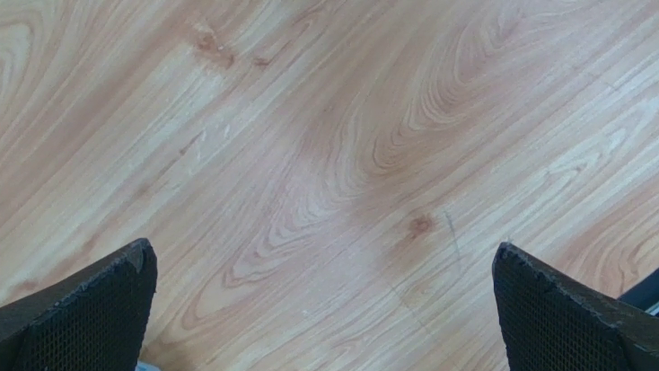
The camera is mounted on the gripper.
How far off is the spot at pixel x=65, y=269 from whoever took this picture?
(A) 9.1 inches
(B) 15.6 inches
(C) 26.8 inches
B
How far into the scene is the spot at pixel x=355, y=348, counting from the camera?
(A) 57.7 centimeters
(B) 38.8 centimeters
B
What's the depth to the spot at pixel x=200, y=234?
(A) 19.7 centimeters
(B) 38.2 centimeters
B
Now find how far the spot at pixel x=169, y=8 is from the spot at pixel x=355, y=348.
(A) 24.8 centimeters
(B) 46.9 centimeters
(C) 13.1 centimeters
A
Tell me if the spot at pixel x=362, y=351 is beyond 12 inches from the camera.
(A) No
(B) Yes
B
